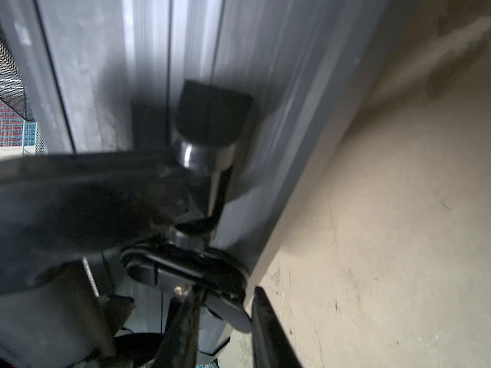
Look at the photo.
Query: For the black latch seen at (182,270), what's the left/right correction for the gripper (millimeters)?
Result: 17 to the left
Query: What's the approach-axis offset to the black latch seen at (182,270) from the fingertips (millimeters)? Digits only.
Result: 5
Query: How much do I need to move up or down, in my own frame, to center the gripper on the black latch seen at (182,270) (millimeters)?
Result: 8 up
